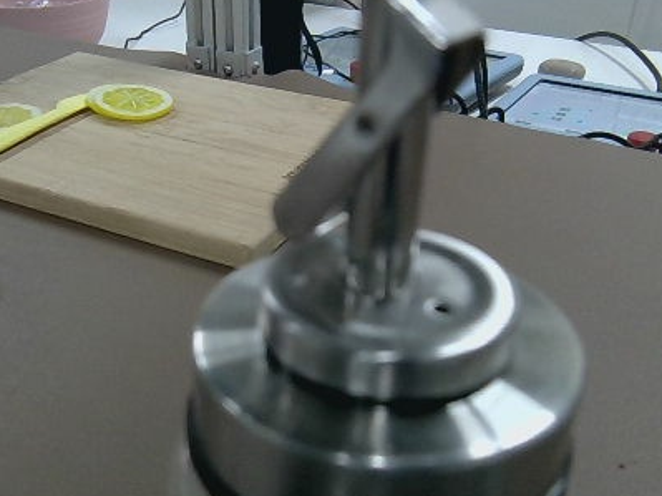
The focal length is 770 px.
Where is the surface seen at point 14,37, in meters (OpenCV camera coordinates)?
(-0.338, -0.225, 0.816)

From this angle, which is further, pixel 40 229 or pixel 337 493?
pixel 40 229

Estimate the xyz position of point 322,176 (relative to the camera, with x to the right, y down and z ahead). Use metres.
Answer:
(-0.001, -0.008, 0.092)

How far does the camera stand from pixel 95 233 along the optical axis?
456 millimetres

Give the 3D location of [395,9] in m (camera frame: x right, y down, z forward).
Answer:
(0.006, -0.024, 0.080)

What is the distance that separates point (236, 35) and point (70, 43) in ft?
0.714

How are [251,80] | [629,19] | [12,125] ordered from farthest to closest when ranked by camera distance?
[629,19] > [251,80] > [12,125]

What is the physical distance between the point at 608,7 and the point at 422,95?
2.511 meters

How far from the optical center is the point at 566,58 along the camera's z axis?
1141mm

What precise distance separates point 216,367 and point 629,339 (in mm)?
330

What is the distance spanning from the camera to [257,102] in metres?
0.614

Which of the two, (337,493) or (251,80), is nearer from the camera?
(337,493)

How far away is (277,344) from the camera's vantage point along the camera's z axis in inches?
3.64

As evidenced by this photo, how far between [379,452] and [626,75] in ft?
3.639

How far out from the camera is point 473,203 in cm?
50.8

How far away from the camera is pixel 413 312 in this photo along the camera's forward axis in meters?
0.093

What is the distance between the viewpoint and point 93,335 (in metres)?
0.367

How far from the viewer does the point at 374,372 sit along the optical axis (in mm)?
86

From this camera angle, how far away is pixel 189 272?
421 millimetres

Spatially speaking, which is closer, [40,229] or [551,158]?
[40,229]

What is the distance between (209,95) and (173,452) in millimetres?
382

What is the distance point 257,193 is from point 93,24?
2.266ft

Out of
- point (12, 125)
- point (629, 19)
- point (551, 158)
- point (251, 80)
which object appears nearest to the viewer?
point (12, 125)
